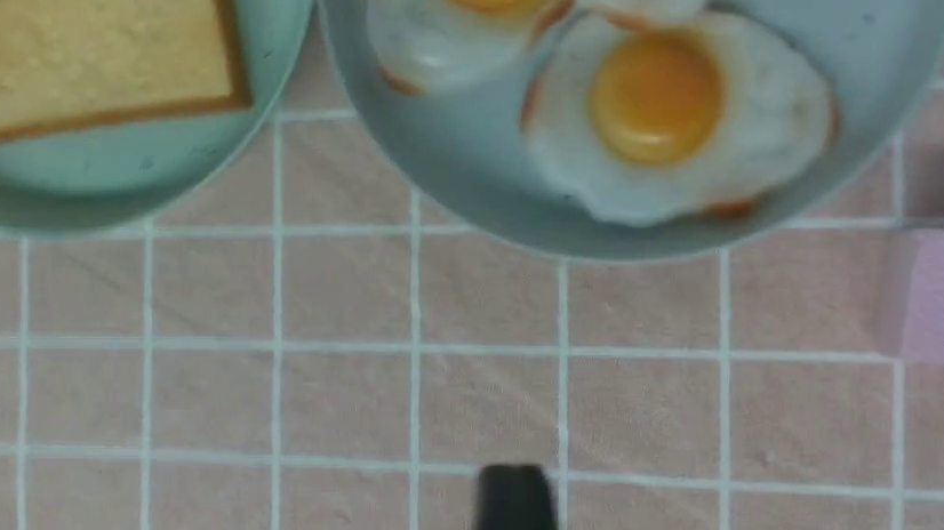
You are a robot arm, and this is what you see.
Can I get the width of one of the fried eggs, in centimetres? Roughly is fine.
6
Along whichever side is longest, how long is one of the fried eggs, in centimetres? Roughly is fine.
9
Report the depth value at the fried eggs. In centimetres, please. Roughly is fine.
31
